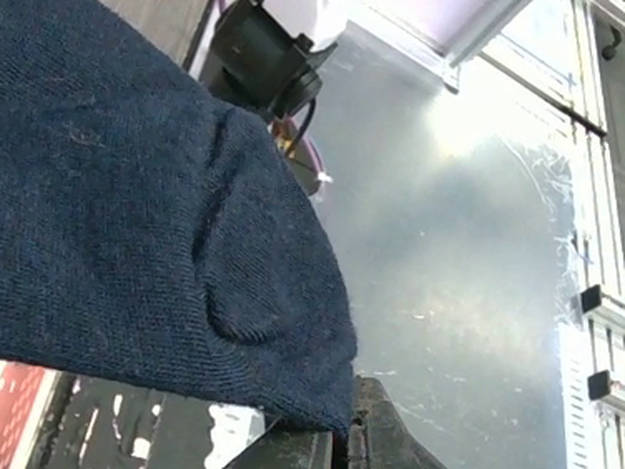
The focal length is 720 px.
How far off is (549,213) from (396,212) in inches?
10.22

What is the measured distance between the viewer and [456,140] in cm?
85.0

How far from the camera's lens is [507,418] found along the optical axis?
66.9cm

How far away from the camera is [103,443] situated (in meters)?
0.468

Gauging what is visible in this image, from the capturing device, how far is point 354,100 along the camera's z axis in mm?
785

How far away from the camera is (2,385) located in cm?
45.0

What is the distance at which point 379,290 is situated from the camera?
666 millimetres

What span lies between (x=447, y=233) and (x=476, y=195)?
0.283 ft

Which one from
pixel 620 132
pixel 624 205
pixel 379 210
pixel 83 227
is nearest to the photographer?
pixel 83 227

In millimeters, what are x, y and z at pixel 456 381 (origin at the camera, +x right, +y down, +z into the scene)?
(135, 138, 658)

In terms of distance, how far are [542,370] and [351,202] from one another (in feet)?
0.875

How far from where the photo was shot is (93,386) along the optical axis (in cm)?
48.6

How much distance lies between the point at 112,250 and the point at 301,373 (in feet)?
0.109

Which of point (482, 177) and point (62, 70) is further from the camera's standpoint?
point (482, 177)

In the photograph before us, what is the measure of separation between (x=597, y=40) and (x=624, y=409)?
2.334 feet

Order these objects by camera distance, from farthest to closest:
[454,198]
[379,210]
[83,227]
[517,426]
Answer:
[454,198] → [379,210] → [517,426] → [83,227]

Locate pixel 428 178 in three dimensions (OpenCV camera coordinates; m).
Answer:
(0.127, -0.060, 0.786)

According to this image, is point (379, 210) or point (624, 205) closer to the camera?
point (379, 210)

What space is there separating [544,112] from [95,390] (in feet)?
2.463

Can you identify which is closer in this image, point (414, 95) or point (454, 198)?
point (454, 198)

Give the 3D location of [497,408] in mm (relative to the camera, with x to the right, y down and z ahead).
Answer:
(178, 166, 668)

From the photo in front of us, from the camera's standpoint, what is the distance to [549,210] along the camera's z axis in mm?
887

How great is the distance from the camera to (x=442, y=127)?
2.793 feet
